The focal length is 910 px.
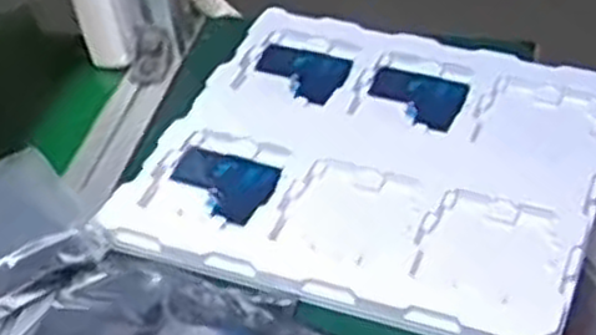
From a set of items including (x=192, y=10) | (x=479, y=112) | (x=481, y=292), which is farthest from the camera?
(x=192, y=10)

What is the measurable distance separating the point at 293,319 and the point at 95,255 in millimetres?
136

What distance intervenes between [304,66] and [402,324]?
0.27 metres

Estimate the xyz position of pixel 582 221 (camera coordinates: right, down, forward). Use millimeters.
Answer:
(194, 36, 598)

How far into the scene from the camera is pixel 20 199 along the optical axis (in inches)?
25.49

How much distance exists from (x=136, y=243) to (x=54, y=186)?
0.08 m

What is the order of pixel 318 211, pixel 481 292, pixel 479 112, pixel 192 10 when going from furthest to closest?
1. pixel 192 10
2. pixel 479 112
3. pixel 318 211
4. pixel 481 292

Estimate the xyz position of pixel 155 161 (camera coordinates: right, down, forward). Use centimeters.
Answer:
(-10.3, -0.4, 68.4)

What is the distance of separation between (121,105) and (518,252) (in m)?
0.36

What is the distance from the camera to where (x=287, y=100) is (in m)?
0.73

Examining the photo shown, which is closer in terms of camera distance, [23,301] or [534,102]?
[23,301]

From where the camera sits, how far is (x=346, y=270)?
0.58 m

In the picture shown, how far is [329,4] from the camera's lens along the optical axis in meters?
2.37

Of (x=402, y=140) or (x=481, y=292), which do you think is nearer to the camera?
(x=481, y=292)

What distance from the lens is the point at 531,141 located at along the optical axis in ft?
2.21

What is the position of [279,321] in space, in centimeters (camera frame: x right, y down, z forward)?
(-1.1, 9.6, 56.4)

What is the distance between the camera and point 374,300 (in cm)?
56.3

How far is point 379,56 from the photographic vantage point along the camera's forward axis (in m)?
0.76

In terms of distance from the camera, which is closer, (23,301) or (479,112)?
(23,301)

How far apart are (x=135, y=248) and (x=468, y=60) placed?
12.33 inches

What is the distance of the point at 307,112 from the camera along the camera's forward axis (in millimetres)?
716

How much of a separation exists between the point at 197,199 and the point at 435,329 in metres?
0.20

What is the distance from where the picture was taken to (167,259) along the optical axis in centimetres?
61.4
